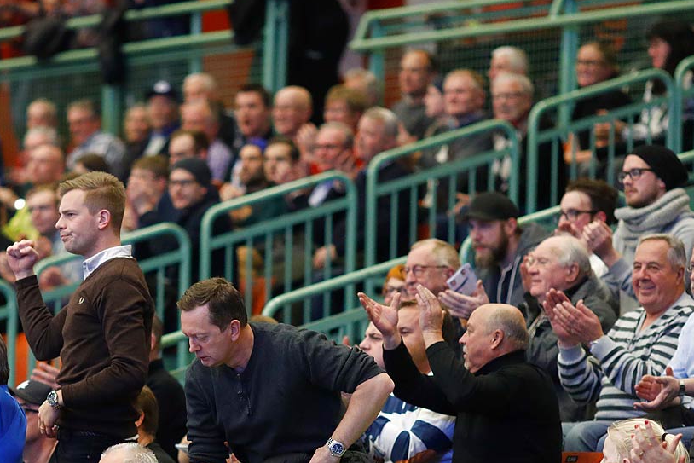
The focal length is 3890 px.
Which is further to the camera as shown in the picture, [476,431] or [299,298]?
[299,298]

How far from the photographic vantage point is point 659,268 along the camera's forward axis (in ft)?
51.4

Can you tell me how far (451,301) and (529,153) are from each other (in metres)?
5.42

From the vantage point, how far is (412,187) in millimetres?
20675

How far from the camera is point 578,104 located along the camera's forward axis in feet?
71.4

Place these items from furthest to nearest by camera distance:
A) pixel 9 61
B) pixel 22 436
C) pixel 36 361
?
pixel 9 61
pixel 36 361
pixel 22 436

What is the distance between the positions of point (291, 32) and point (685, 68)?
426 centimetres

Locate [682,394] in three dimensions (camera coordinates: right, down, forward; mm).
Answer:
(1265, 615, 14699)

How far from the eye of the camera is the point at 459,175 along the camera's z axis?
70.5 ft

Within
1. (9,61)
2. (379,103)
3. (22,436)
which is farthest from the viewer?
(9,61)

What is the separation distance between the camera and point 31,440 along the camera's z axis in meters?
16.2

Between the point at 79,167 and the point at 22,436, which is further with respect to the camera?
the point at 79,167

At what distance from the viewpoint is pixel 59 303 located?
2035cm

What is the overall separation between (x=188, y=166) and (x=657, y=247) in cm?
633

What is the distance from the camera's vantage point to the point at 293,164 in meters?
21.3

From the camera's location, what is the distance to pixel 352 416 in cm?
1323

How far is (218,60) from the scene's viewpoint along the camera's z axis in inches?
1023

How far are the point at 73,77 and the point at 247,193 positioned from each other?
6.67 metres

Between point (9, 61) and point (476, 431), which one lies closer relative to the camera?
point (476, 431)

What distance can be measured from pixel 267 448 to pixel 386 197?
785 centimetres

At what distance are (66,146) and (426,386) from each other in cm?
1306

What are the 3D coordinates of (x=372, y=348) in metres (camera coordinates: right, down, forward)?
(0.10, 0.46, 15.43)

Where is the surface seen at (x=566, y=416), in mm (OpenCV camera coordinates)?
(927, 782, 16443)
